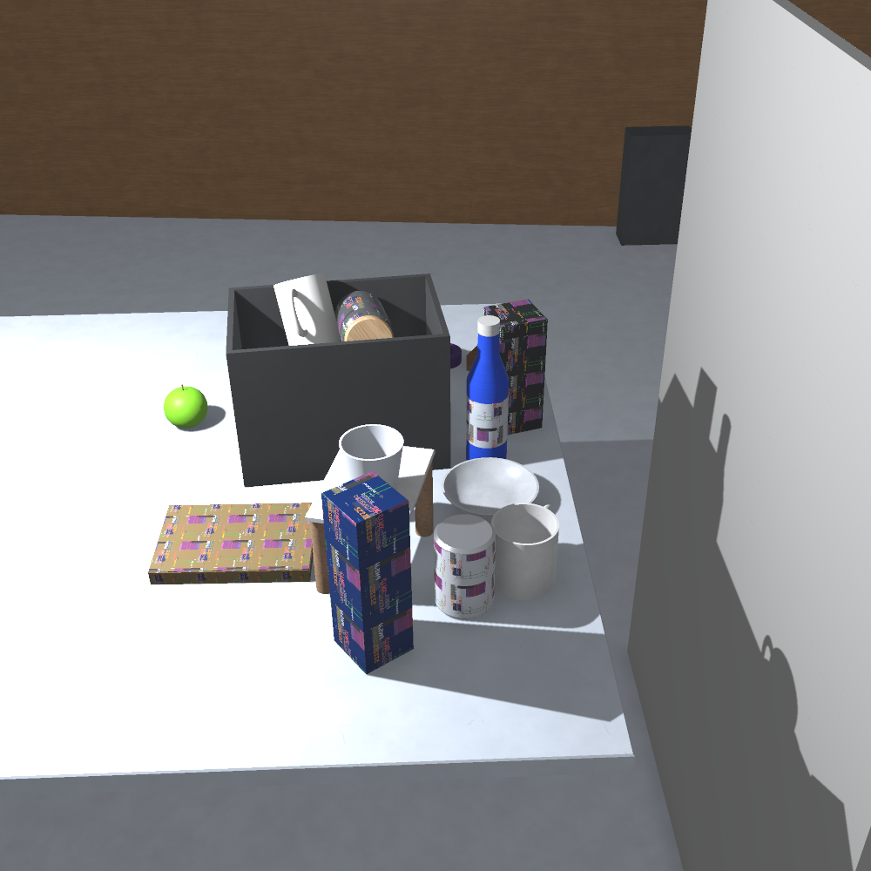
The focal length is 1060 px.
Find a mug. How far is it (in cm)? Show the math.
Pixel: (307, 310)
Opposite edges: (282, 319), (331, 306)
Span in the image = √((331 - 282)² + (319 - 306)²) = 51 px
Real span ≈ 7.3 cm
Distance = focal length · real span / span in the image = 1060 · 7.3 / 51 = 151.7 cm
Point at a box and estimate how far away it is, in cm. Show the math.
Pixel: (369, 570)
Opposite edges: (328, 576), (410, 568)
Span in the image = √((410 - 328)² + (576 - 568)²) = 82 px
Real span ≈ 9.5 cm
Distance = focal length · real span / span in the image = 1060 · 9.5 / 82 = 122.8 cm
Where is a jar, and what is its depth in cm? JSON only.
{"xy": [362, 318], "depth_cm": 145.6}
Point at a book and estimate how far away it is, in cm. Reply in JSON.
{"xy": [233, 544], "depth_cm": 138.8}
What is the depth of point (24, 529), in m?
1.45
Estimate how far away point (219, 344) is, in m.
1.88
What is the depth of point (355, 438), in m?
1.29
